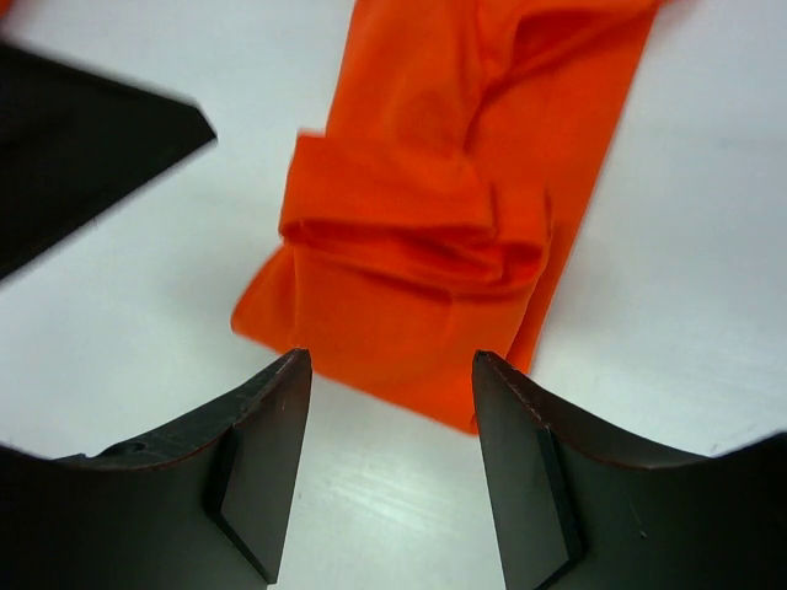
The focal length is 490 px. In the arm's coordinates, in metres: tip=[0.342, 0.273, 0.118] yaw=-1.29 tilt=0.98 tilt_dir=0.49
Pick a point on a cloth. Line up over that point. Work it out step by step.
Cloth: pixel (438, 197)
Where the gripper would land: (445, 353)
Offset right in the picture ≈ 0.007 m
Offset up in the picture ≈ 0.061 m
Picture right, in the arm's axes = (cos(yaw), sin(yaw)) = (cos(-1.29), sin(-1.29)) = (0.277, -0.961)
Picture up, in the arm's axes = (-sin(yaw), cos(yaw)) = (0.961, 0.277)
Move = offset right × picture right + offset up × picture up = 0.007 × (0.277, -0.961) + 0.061 × (0.961, 0.277) = (0.061, 0.010) m
Goal = tip + move = (0.342, 0.273) + (0.061, 0.010) = (0.403, 0.283) m
Distance to move = √(0.061² + 0.010²) = 0.062 m
Lined up already (within 0.02 m)? 0.062 ≥ 0.02, so no
